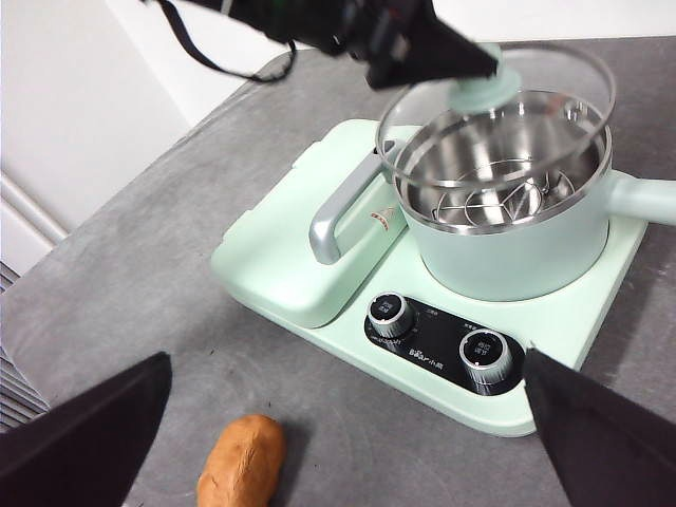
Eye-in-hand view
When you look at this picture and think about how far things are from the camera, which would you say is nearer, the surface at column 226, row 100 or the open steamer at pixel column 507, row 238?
The nearer to the camera, of the surface at column 226, row 100 and the open steamer at pixel column 507, row 238, is the open steamer at pixel column 507, row 238.
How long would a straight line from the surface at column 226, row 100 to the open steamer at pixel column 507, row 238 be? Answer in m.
The direct distance between the surface at column 226, row 100 and the open steamer at pixel column 507, row 238 works out to 0.837 m.
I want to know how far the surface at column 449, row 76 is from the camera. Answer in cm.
The distance between the lens and the surface at column 449, row 76 is 33.2 cm.
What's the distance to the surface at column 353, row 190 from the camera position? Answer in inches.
The camera sees the surface at column 353, row 190 at a depth of 16.6 in.
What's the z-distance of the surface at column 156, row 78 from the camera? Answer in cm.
Measured from the camera, the surface at column 156, row 78 is 156.4 cm away.
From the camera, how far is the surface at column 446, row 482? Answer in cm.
The distance from the camera to the surface at column 446, row 482 is 35.1 cm.
